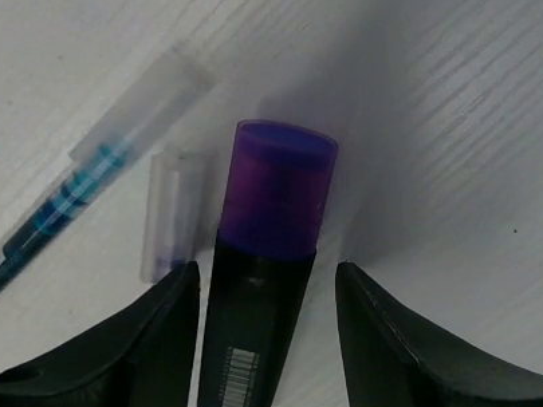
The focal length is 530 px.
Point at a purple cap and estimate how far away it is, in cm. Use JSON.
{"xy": [282, 164], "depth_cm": 13.0}
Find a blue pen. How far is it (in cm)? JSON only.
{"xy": [172, 83], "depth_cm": 14.1}
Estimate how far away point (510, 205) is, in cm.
14.3
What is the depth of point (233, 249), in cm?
14.1
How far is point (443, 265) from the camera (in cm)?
15.2
